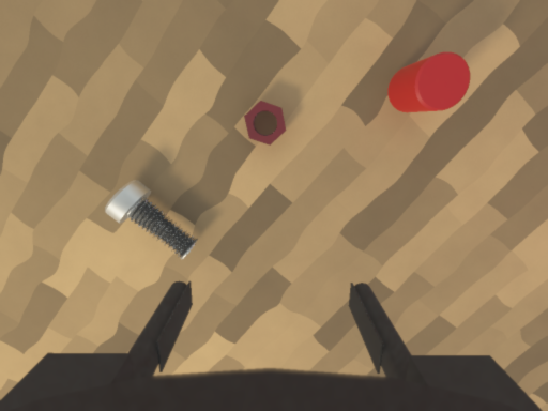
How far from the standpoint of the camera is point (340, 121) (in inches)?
8.07

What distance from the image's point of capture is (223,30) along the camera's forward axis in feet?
0.618

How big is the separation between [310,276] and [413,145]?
129 millimetres

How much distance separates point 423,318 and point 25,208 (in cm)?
34.0

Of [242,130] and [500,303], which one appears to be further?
[500,303]

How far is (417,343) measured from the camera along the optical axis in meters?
0.260

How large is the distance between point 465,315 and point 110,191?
12.29 inches

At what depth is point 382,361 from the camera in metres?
0.070

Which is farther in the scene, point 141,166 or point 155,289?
point 155,289

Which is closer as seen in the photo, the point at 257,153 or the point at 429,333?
the point at 257,153

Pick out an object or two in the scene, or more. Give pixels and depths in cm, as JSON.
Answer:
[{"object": "bolt", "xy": [148, 216], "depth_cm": 20.3}, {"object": "nut", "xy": [250, 125], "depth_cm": 19.2}, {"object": "cylinder", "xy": [430, 84], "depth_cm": 15.9}]

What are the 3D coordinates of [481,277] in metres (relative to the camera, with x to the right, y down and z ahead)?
(0.174, 0.061, 0.241)

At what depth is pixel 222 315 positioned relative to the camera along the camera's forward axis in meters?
0.251

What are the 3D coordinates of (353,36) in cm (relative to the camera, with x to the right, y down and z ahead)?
(5.3, -11.1, 19.0)

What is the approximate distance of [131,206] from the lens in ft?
0.629

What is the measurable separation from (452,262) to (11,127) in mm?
352

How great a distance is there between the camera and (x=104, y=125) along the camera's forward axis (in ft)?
0.674

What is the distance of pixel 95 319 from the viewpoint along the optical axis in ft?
0.827
